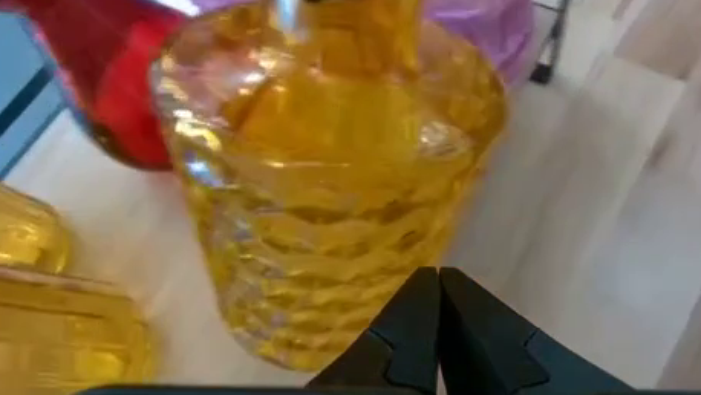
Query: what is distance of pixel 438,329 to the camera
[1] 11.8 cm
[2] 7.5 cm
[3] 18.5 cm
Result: [2] 7.5 cm
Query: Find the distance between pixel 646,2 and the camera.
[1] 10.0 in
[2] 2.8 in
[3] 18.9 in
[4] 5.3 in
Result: [1] 10.0 in
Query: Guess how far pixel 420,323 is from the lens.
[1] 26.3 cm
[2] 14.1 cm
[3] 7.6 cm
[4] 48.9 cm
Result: [3] 7.6 cm
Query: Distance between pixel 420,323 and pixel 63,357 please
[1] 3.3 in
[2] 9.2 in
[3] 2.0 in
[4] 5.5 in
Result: [4] 5.5 in
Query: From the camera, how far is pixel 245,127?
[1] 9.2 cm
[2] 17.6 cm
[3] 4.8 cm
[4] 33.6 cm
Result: [1] 9.2 cm
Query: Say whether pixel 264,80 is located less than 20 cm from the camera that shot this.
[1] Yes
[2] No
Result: [1] Yes
